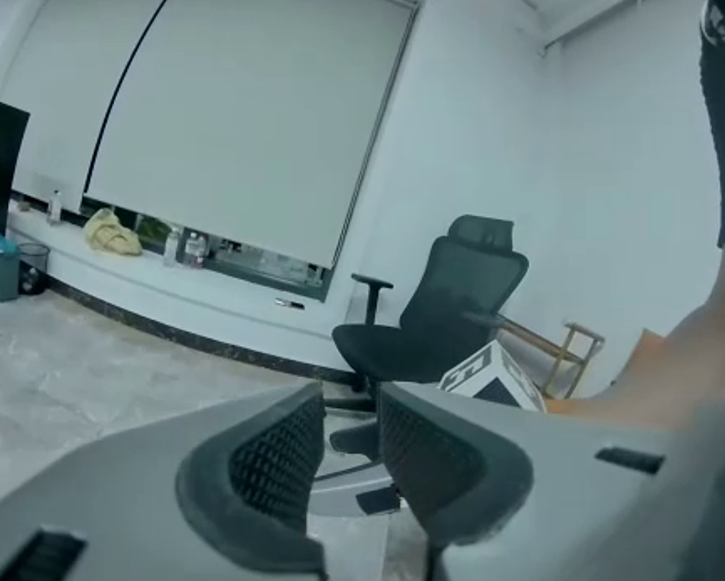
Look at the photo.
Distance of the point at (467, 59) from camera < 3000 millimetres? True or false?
True
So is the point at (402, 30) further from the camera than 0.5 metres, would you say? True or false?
True
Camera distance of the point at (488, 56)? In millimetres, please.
The depth is 1117 millimetres.
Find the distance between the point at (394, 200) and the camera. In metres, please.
1.239 metres, roughly.
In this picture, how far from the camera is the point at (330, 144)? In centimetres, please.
Roughly 124.9 centimetres.
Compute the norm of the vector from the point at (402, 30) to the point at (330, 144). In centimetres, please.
My estimate is 96.2 centimetres.
